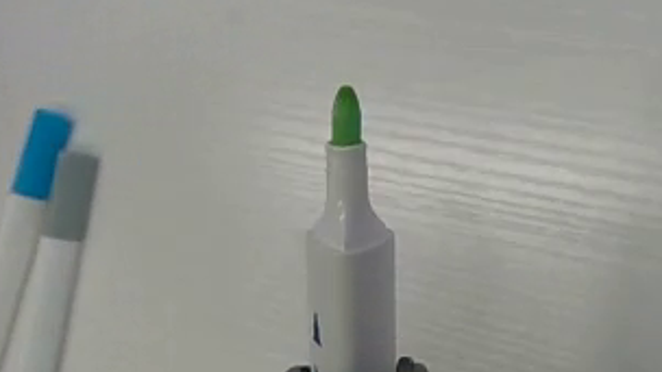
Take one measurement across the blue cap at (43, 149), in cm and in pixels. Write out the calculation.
Actual span ≈ 3.1 cm
Edge pixels: (28, 195), (57, 111)
Span in the image = √((57 − 28)² + (195 − 111)²) = 89 px
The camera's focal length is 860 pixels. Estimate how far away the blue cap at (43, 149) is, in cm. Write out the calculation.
Distance from the camera = focal length × actual span / span in the image = 860 × 3.1 / 89 = 30.0 cm
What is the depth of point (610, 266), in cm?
22.1
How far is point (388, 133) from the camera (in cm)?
24.6
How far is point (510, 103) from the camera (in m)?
0.23
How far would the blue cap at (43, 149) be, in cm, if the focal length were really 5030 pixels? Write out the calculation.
Distance from the camera = focal length × actual span / span in the image = 5030 × 3.1 / 89 = 175.2 cm
